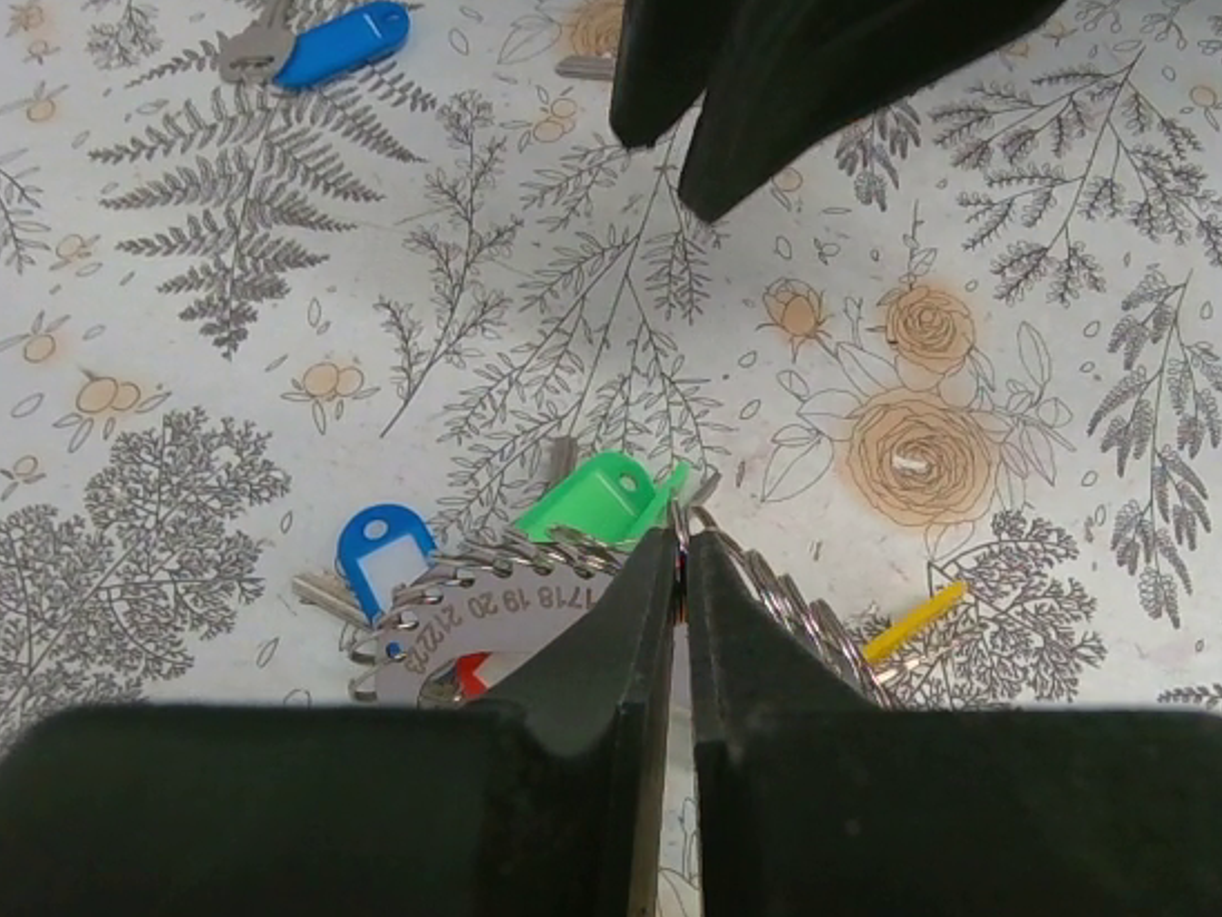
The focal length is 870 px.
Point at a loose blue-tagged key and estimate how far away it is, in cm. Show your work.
Pixel: (340, 43)
Opposite edges: (273, 78), (408, 15)
Size in the image = √((408 - 273)² + (78 - 15)²) = 149 px
Actual size ≈ 4.8 cm
Distance = focal length · actual size / size in the image = 870 · 4.8 / 149 = 28.0 cm
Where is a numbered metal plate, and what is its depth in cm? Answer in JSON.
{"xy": [485, 623], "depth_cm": 16.1}
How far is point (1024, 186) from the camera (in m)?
0.270
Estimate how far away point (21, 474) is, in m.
0.222
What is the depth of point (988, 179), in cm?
27.1
